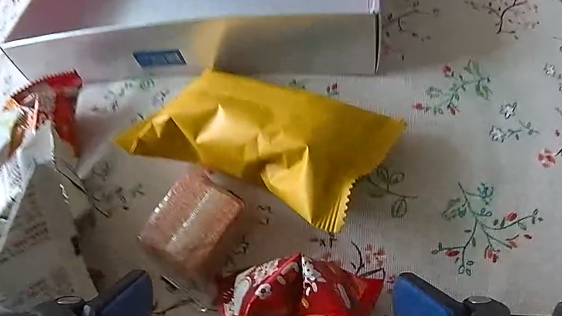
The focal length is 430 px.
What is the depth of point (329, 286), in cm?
14.9
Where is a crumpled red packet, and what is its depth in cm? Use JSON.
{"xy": [297, 300], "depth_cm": 15.4}
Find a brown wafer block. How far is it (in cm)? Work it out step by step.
Pixel: (190, 223)
Endpoints: (169, 277), (230, 190)
Apparent span = sqrt((230 - 169)^2 + (277 - 190)^2) = 106 px
Real span: about 4.7 cm
Depth = focal length * real span / apparent span = 430 * 4.7 / 106 = 19.1 cm
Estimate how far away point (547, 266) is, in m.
0.17
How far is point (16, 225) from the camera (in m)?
0.15
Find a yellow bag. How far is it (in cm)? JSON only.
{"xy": [270, 137], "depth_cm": 17.3}
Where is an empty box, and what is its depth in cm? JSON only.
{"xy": [217, 51], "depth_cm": 23.0}
